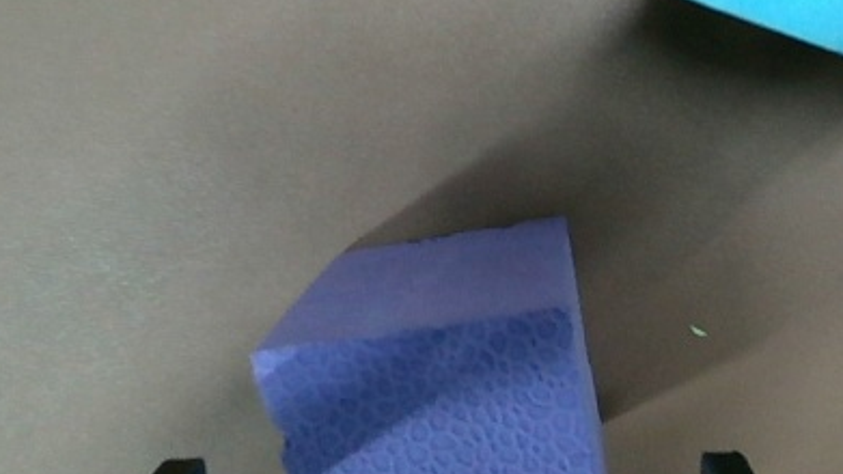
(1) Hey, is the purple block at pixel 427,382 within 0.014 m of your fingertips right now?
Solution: no
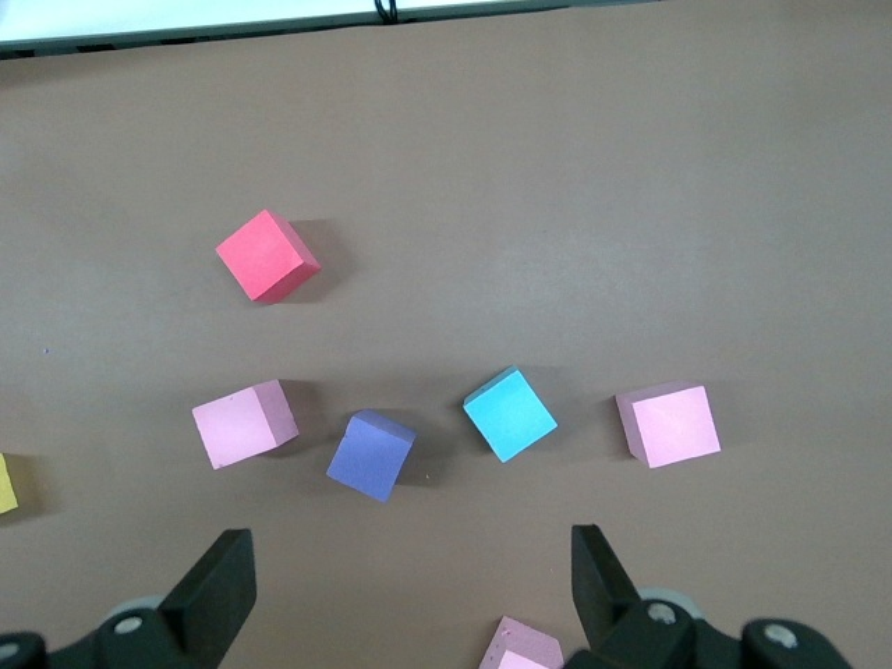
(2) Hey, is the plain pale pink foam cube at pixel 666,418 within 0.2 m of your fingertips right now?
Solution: no
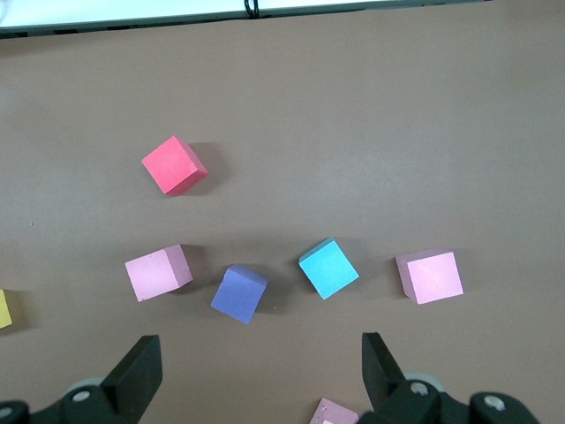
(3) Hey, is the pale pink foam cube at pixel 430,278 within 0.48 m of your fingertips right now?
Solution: yes
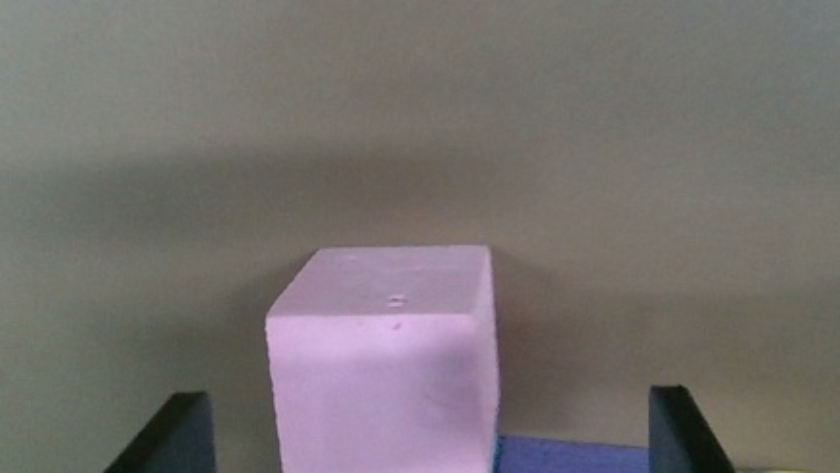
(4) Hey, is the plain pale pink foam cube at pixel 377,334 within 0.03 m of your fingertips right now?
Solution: no
